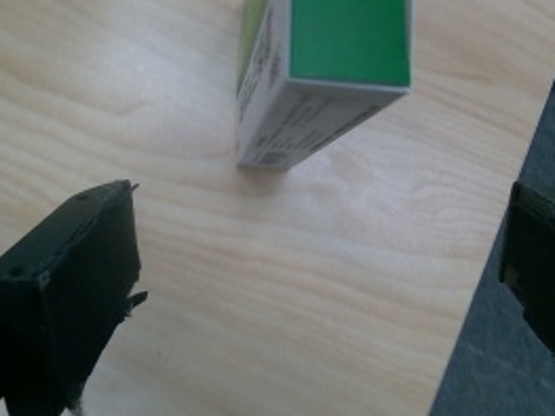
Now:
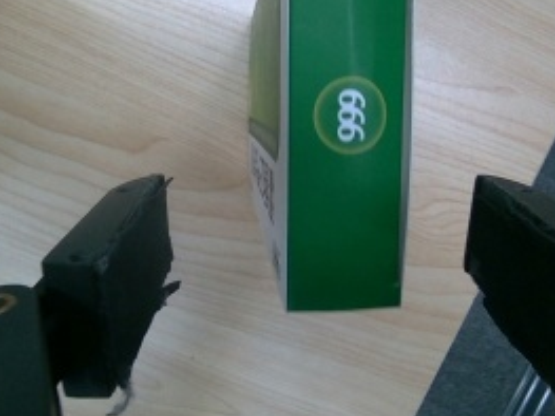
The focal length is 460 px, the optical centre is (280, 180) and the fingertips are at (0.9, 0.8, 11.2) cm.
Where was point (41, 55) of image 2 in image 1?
[36, 15]
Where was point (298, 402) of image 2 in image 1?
out of view
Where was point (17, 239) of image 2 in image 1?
out of view
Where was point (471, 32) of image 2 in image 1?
[448, 26]
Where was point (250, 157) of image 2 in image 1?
[237, 112]
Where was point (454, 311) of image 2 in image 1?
[453, 308]
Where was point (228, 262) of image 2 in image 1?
[209, 239]
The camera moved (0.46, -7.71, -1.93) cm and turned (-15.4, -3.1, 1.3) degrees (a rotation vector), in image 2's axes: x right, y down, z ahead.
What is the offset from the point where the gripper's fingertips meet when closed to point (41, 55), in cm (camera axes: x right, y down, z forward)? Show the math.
Same point in image 1: (36, 15)
Lens distortion: small
Without the rotation = (36, 15) rotated by (15.4, 3.1, -1.3) degrees = (29, -129)
Parallax in y = -129 - 55 = -184 px
Pixels from centre = -129 - 180 = -309 px
Depth = (focal length * move down - pixels from centre * move ahead) / parallax = (460 * (-7.71) - (-309) * (-1.93)) / (-184) = (-3546.6 - 596.37) / (-184) = -4142.97 / (-184) = 22.5 cm
Right of the camera: about -11.8 cm
Down from the camera: about -6.2 cm
From the fingertips = (right, down, depth) - fingertips = (-11.8, -6.2, 22.5) - (0.9, 0.8, 11.2) = (-12.7, -7.0, 11.3) cm
Between the fingers? no
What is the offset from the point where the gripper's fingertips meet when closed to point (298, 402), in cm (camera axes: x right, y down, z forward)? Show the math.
Same point in image 1: out of view, so can't triangulate
Depth: about 26.9 cm
Right of the camera = (x - centre x) * depth / focal length = (298 - 280) * 26.9 / 460 = 1.1 cm
Down from the camera = (y - centre y) * depth / focal length = (402 - 180) * 26.9 / 460 = 13.0 cm
From the fingertips = (right, down, depth) - fingertips = (1.1, 13.0, 26.9) - (0.9, 0.8, 11.2) = (0.2, 12.2, 15.7) cm
Between the fingers? no
